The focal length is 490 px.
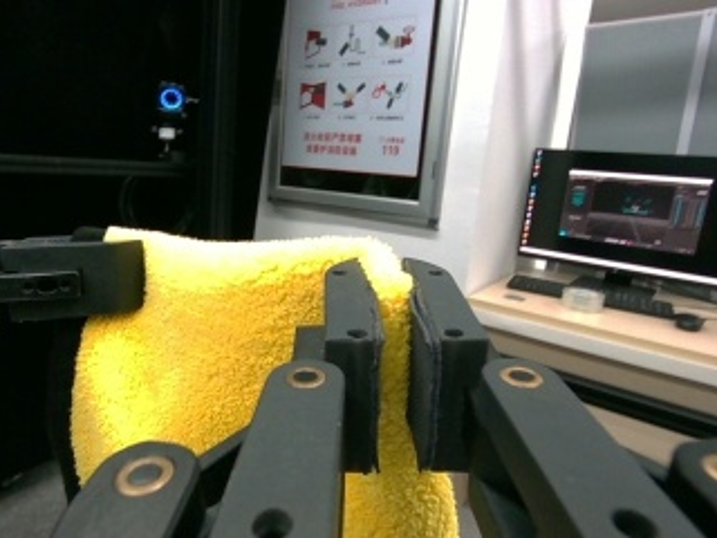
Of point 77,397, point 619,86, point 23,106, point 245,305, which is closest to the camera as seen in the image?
point 245,305

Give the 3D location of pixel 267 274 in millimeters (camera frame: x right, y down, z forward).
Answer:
(-24, 1, 129)

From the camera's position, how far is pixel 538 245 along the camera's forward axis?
5.452 ft

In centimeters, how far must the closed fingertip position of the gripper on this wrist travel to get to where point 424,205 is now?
128.6

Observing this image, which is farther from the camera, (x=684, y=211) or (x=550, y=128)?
(x=550, y=128)

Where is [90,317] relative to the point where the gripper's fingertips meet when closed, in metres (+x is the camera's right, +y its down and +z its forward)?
(-0.096, 0.010, 0.049)

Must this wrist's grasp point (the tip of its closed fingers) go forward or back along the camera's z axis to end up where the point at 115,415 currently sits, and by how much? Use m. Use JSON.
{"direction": "forward", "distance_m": 0.041}

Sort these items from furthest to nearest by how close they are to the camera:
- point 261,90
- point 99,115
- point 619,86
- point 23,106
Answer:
point 619,86
point 261,90
point 99,115
point 23,106

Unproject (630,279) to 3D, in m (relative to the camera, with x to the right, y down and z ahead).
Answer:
(0.872, 0.032, 1.591)

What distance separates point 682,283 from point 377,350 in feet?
5.374

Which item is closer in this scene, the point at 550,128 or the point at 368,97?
the point at 368,97

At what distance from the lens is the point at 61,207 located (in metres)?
1.229

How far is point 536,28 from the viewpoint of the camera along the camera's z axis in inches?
56.84

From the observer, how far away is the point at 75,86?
1173mm

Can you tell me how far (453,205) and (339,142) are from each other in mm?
421

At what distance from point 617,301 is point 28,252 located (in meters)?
1.486

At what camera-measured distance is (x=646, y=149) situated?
5.414 ft

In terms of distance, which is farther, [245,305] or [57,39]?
[57,39]

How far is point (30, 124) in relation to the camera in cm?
111.1

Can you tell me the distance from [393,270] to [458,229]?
49.71 inches

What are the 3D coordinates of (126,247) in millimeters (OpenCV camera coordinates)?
(-78, -7, 160)

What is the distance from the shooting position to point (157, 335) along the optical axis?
0.517 feet

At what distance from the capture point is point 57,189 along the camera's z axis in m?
1.213

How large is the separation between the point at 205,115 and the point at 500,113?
2.719 ft

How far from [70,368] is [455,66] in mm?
1307

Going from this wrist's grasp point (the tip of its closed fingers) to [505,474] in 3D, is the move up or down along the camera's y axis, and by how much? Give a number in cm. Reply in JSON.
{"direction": "down", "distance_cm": 2.3}

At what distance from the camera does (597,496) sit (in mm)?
49
